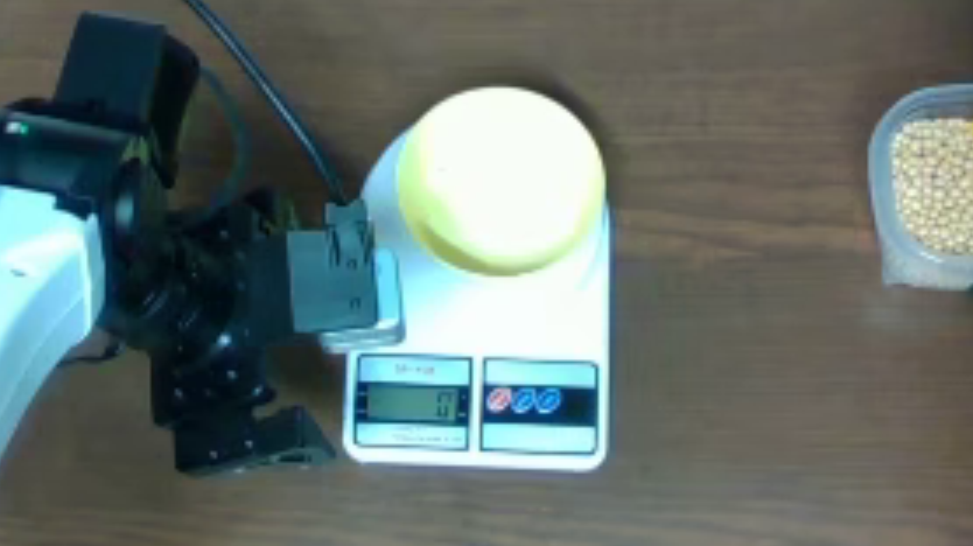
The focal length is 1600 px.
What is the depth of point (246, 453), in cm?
75.2
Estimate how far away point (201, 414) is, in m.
0.749
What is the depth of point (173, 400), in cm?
75.9
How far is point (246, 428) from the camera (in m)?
0.756
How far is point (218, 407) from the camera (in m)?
0.742
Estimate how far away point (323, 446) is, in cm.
79.3
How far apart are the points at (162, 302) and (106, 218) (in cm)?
10.8
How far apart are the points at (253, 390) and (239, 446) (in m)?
0.035
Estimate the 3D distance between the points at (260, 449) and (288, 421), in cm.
1.9
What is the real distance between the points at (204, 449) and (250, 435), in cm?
2.7
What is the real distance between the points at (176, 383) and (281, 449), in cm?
6.1
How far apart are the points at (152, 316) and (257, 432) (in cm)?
8.5
